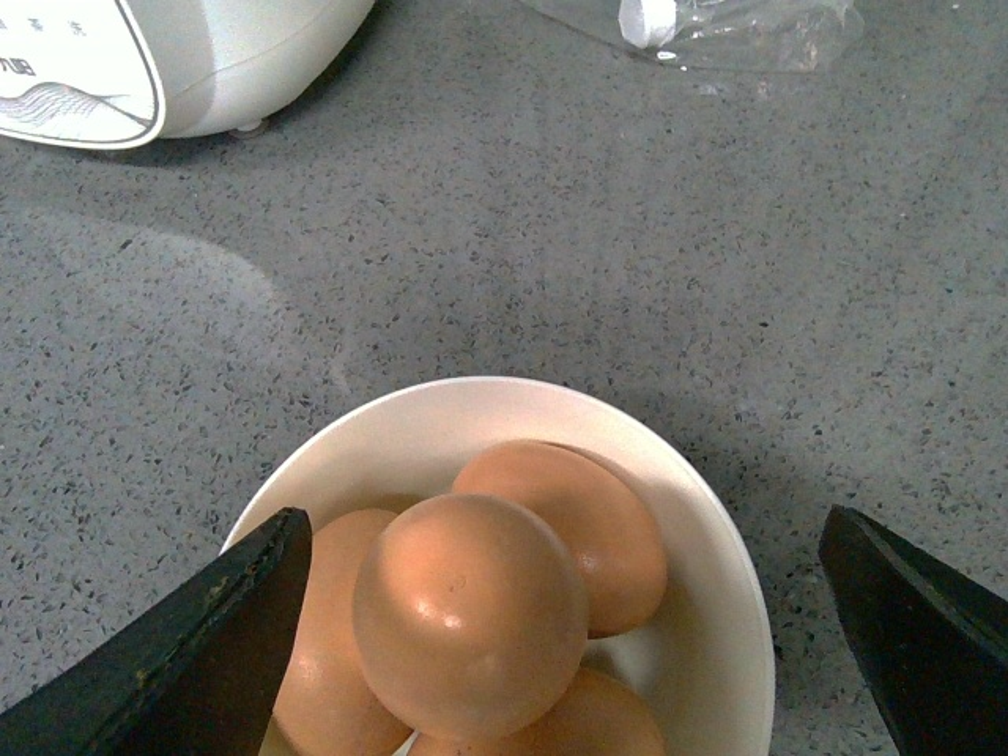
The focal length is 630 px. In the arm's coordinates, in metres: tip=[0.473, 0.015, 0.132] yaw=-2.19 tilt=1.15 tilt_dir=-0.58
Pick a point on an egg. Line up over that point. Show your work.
Egg: at (470, 599)
Going straight down, the gripper lands at: (554, 534)
Error right in the image ≈ -0.013 m
Error up in the image ≈ -0.011 m
Image right, in the arm's axes = (cos(yaw), sin(yaw)) = (cos(-2.19), sin(-2.19)) = (-0.580, -0.814)
Image up, in the arm's axes = (-sin(yaw), cos(yaw)) = (0.814, -0.580)
Move = error right × image right + error up × image up = -0.013 × (-0.580, -0.814) + (-0.011) × (0.814, -0.580) = (-0.001, 0.017) m
Goal = tip + move = (0.473, 0.015) + (-0.001, 0.017) = (0.472, 0.032) m
Length of the move = √((-0.001)² + 0.017²) = 0.017 m
Lined up before moving (within 0.02 m)? 0.017 < 0.02, so yes
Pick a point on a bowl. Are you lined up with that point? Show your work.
Bowl: at (418, 441)
Going straight down, the gripper lands at: (554, 534)
Error right in the image ≈ -0.033 m
Error up in the image ≈ 0.040 m
Image right, in the arm's axes = (cos(yaw), sin(yaw)) = (cos(-2.19), sin(-2.19)) = (-0.580, -0.814)
Image up, in the arm's axes = (-sin(yaw), cos(yaw)) = (0.814, -0.580)
Move = error right × image right + error up × image up = -0.033 × (-0.580, -0.814) + 0.040 × (0.814, -0.580) = (0.052, 0.004) m
Goal = tip + move = (0.473, 0.015) + (0.052, 0.004) = (0.525, 0.019) m
Length of the move = √(0.052² + 0.004²) = 0.052 m
Lined up (within 0.02 m)? 0.052 ≥ 0.02, so no
